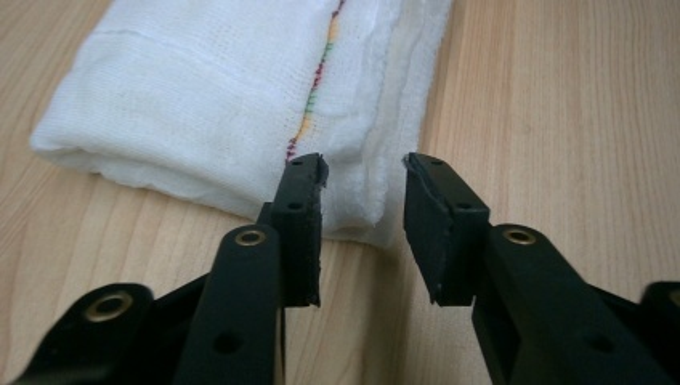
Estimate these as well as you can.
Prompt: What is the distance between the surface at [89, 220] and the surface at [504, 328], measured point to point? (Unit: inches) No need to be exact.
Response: The distance is about 6 inches.

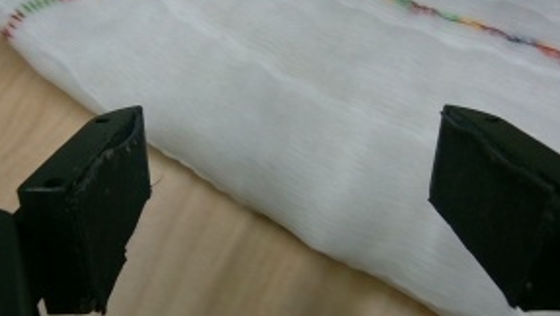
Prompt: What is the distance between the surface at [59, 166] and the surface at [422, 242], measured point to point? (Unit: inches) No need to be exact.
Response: The distance is about 4 inches.

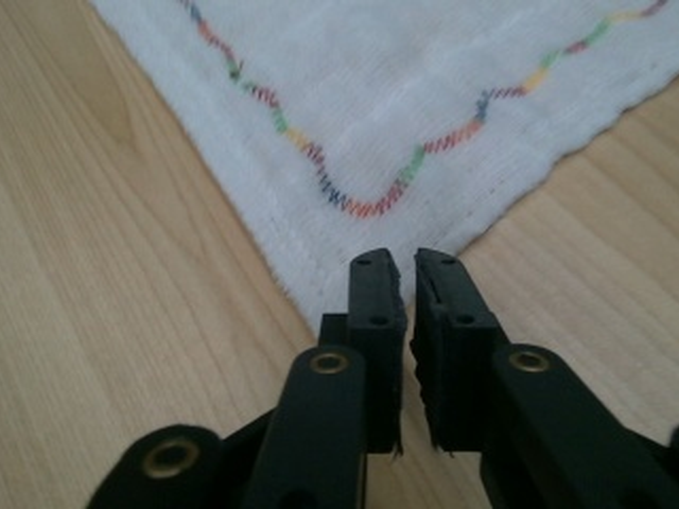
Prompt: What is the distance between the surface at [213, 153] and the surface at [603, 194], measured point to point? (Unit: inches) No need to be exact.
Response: The distance is about 5 inches.

